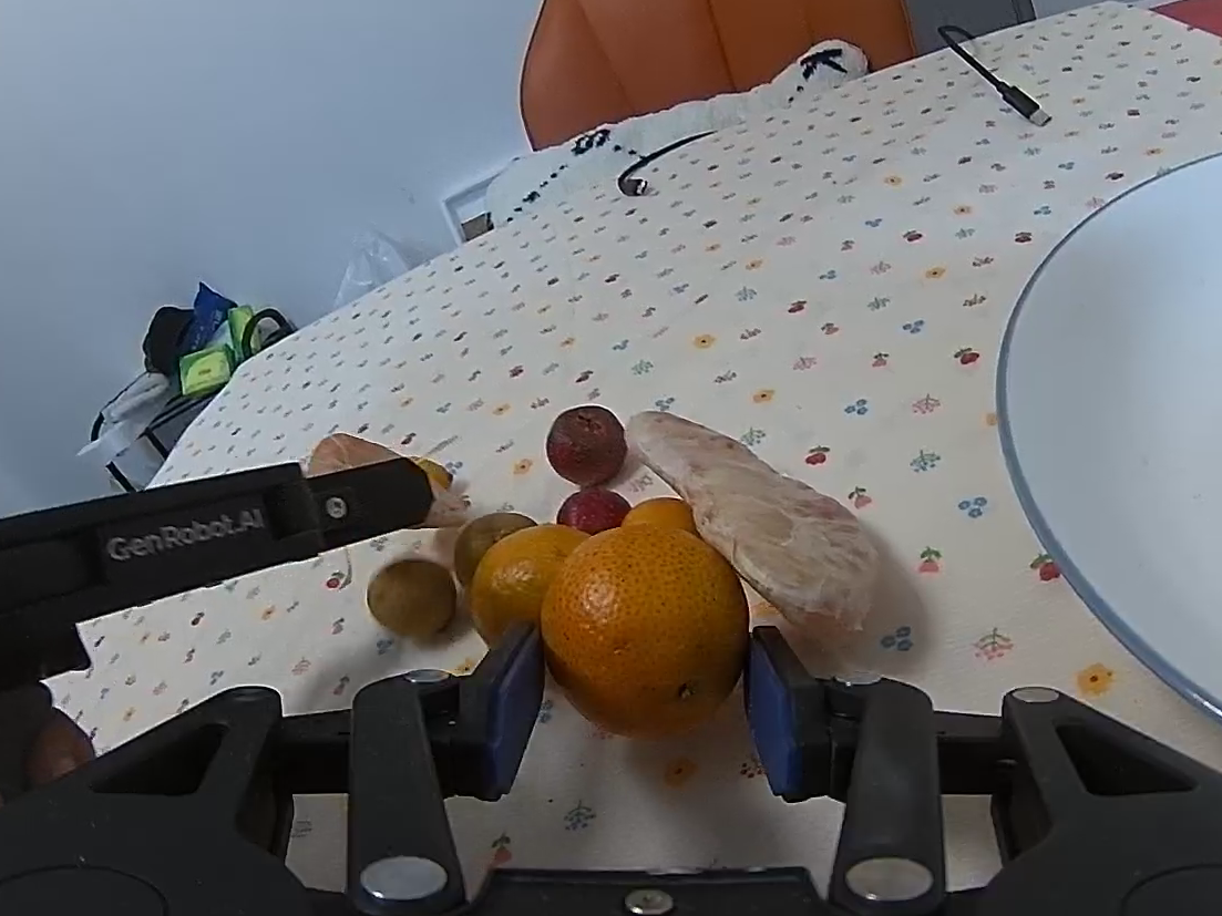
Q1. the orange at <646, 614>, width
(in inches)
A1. Just about 1.3 inches.

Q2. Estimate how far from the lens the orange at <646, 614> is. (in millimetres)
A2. Close to 122 millimetres.

